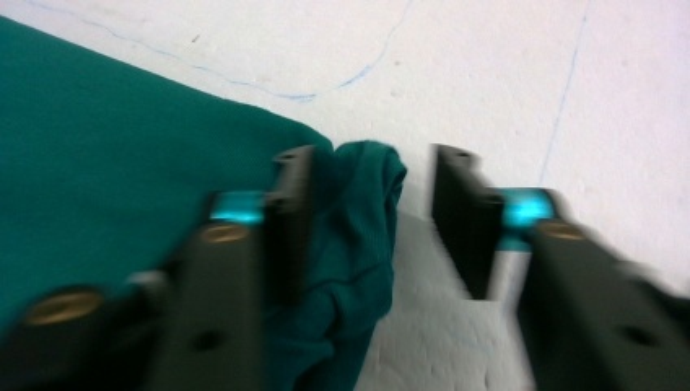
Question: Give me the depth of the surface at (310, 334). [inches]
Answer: 3.3 inches

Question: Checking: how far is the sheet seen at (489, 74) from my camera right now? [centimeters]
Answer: 14.0 centimeters

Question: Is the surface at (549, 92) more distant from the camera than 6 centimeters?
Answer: Yes

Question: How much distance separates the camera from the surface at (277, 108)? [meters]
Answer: 0.134 meters

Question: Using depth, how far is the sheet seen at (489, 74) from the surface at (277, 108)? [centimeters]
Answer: 8.5 centimeters

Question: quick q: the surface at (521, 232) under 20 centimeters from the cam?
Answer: Yes

